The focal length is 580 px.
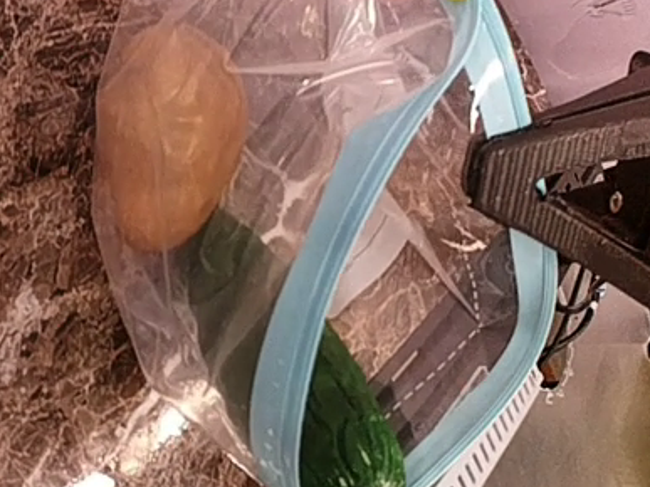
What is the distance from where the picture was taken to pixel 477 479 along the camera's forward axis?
36.6 cm

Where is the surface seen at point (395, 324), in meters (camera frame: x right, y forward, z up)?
(0.020, 0.160, -0.023)

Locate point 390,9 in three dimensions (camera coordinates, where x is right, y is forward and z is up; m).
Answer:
(0.016, 0.129, 0.055)

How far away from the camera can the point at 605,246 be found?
0.135 meters

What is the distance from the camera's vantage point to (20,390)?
19.4cm

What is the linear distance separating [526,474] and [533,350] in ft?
1.010

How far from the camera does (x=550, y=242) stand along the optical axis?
0.447 ft

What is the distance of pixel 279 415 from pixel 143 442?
0.471ft

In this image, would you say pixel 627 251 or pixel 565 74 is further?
pixel 565 74

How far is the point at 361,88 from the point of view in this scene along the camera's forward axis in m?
0.124

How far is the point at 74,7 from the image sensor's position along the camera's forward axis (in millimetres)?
244

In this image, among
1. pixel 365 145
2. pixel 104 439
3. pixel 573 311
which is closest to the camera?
pixel 365 145

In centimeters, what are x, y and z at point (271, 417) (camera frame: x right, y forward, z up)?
(-1.0, 10.8, -3.4)

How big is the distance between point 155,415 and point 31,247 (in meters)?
0.088

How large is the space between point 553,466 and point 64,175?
43.4 centimetres

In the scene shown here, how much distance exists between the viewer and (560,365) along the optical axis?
47.6cm

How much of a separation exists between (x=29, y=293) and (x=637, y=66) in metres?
0.238

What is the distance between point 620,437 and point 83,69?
61.6 cm

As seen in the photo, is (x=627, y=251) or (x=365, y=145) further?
(x=627, y=251)

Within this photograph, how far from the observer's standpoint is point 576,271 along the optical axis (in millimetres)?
523

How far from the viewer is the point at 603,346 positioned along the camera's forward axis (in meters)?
0.559

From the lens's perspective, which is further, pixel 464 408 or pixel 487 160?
pixel 464 408

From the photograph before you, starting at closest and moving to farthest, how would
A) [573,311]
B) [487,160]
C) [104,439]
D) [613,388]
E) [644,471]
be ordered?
1. [487,160]
2. [104,439]
3. [573,311]
4. [613,388]
5. [644,471]
